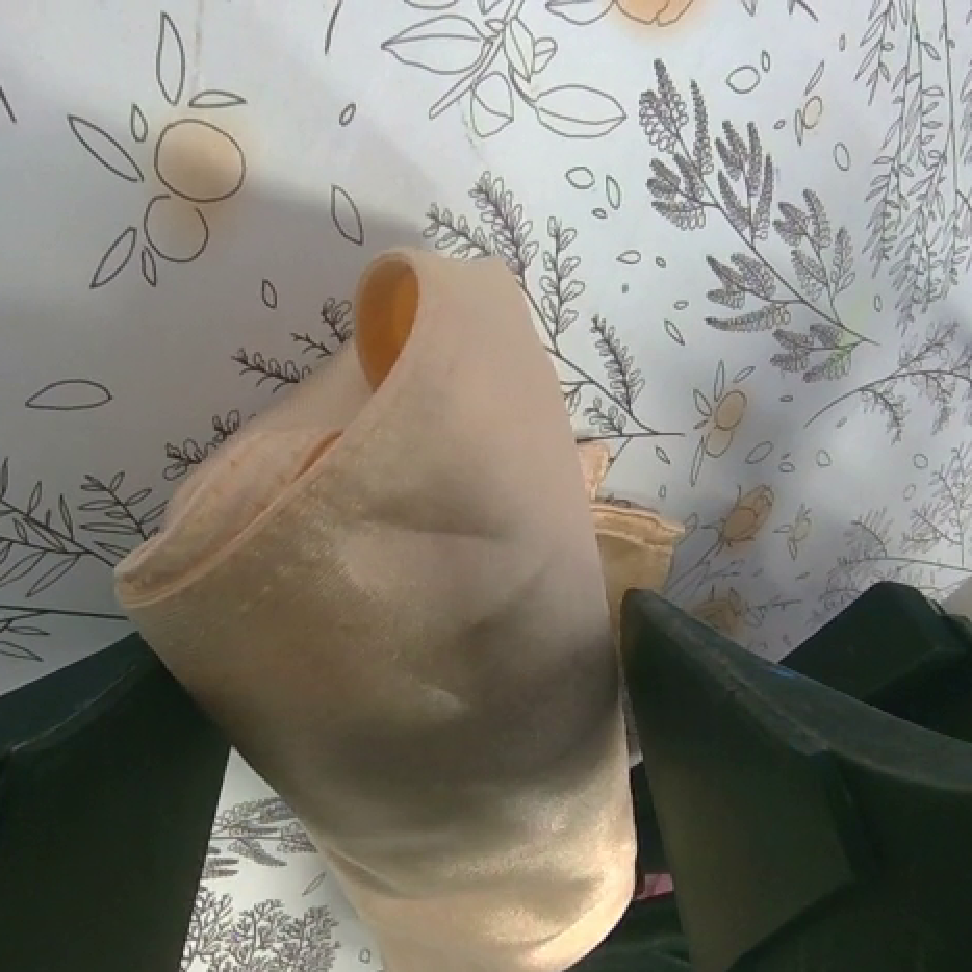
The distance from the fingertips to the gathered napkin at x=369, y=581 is 4.6 cm.
